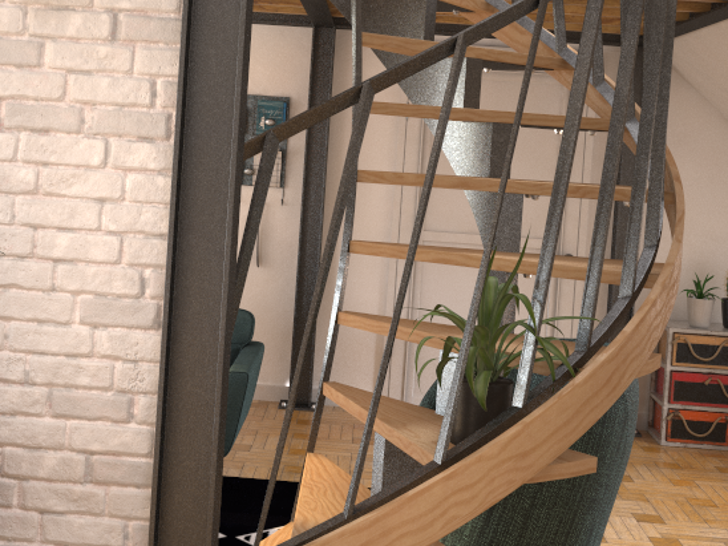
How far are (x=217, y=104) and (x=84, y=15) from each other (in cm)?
37

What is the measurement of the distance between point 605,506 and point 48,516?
2.21 meters

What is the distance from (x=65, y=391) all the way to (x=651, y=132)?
1730mm

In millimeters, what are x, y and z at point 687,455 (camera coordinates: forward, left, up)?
(6933, -1841, -1027)

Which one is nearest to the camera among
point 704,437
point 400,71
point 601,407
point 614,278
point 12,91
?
point 12,91

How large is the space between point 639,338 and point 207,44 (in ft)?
4.66

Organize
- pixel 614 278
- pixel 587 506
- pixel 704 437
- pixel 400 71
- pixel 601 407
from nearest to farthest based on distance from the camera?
pixel 400 71 < pixel 601 407 < pixel 614 278 < pixel 587 506 < pixel 704 437

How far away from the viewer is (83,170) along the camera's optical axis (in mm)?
2614

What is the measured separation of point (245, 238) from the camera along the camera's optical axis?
2.80m

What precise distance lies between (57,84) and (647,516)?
4.02 metres

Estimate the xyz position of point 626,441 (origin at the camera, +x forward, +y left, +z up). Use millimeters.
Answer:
(4216, -911, -581)

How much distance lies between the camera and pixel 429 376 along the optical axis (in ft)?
24.5

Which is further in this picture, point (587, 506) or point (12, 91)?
point (587, 506)

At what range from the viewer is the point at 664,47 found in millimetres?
3497

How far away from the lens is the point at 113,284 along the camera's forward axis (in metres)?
2.64

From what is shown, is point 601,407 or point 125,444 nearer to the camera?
point 125,444

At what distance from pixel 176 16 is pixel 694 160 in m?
5.32

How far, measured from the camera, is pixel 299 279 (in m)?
7.32

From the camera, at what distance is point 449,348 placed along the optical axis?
3.39 metres

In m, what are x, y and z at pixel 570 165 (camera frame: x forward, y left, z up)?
(3.00, -0.52, 0.27)

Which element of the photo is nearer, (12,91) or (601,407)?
(12,91)

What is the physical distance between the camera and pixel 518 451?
293 cm

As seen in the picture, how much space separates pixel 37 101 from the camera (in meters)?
2.60
